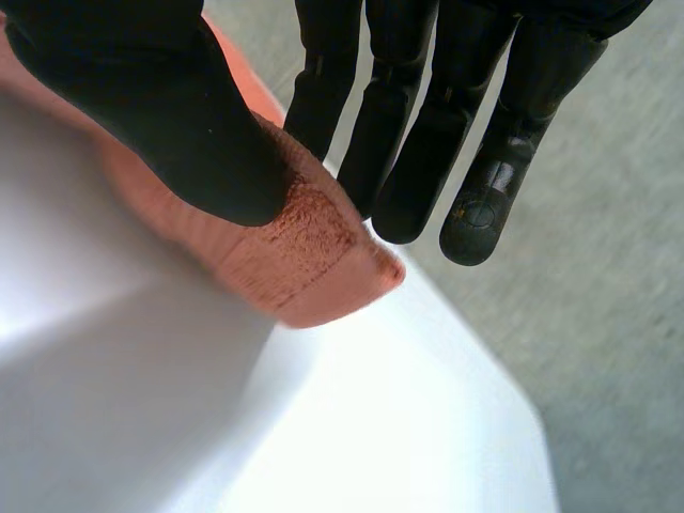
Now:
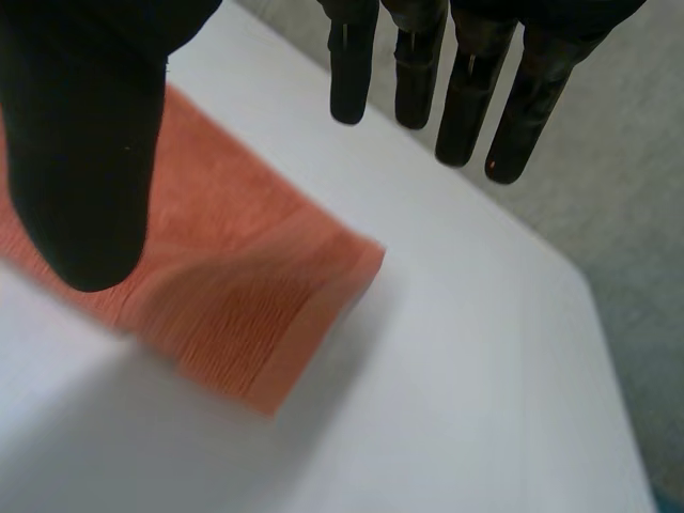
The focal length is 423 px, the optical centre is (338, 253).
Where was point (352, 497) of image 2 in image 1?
out of view
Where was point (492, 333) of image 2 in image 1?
[454, 490]
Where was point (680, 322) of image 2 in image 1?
[624, 480]
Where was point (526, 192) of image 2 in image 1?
[496, 319]
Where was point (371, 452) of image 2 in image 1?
out of view
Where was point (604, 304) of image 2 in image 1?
[553, 446]
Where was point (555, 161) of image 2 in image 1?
[528, 296]
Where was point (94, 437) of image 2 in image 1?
out of view
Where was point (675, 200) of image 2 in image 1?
[634, 359]
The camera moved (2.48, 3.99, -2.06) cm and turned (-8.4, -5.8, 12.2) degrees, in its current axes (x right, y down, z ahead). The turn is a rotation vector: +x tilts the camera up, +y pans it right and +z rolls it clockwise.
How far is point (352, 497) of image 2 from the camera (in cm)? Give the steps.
In image 1: out of view, so can't triangulate
Estimated depth ~ 18.4 cm
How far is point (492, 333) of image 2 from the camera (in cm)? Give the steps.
In image 1: (454, 490)
Lens distortion: small
Corrected for the turn = (454, 490) rotated by (8.4, 5.8, -12.2) degrees = (533, 389)
Disparity in y = 389 - 333 = 56 px
Pixels from centre = 389 - 253 = 136 px
Depth = (focal length * move down - pixels from centre * move ahead) / disparity = (423 * 3.99 - 136 * (-2.06)) / 56 = (1687.77 - (-280.16)) / 56 = 1967.93 / 56 = 35.1 cm
